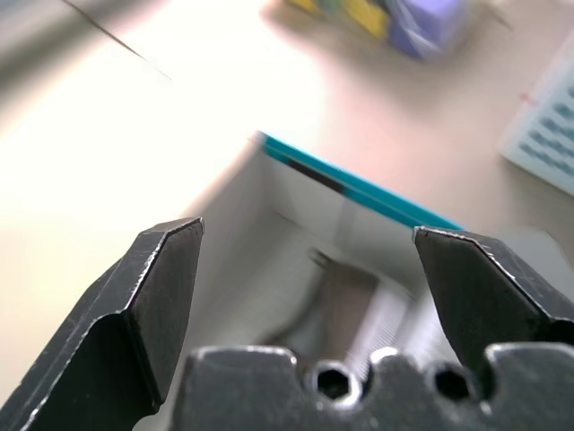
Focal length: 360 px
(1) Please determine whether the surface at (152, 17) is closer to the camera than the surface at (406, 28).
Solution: no
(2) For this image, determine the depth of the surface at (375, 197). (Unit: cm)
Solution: 19.9 centimeters
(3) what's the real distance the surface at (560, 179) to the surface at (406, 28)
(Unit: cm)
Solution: 20.5 centimeters
